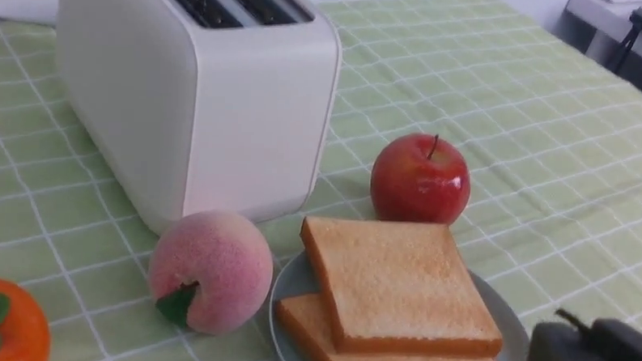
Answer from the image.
Taking 9.7 inches as the threshold, is the surface at (62, 129) beyond it from the camera? Write 1 for yes and 0 for no.
1

How far from the surface at (618, 5) is the surface at (417, 123) in inches? Round it. Number only.
28

Out of the surface at (618, 5) and the surface at (417, 123), which is closer in?
surface at (417, 123)

Could you estimate how far the surface at (571, 174) is from the camera in inches? Round it. Number only.
29

What's the depth to the surface at (48, 316) in inches? Round it. Number only.
17

Camera distance of the surface at (460, 118) in inches? Round it. Number only.
30

